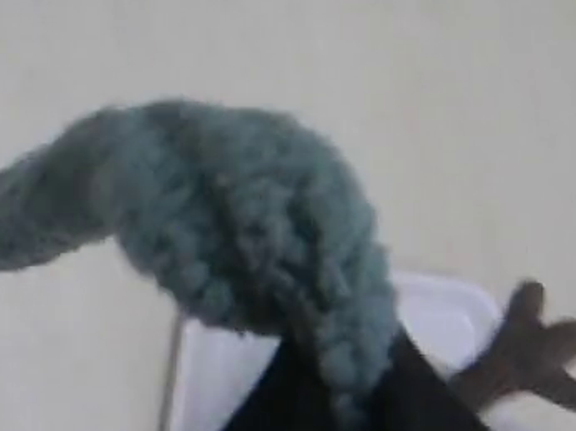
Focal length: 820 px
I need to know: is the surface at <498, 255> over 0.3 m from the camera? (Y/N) Y
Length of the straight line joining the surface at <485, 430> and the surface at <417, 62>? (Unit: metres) 0.433 m
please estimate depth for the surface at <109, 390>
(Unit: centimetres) 37.2 cm
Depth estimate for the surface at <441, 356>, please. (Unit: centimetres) 47.1 cm
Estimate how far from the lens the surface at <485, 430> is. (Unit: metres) 0.085 m
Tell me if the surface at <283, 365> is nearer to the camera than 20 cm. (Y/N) Y
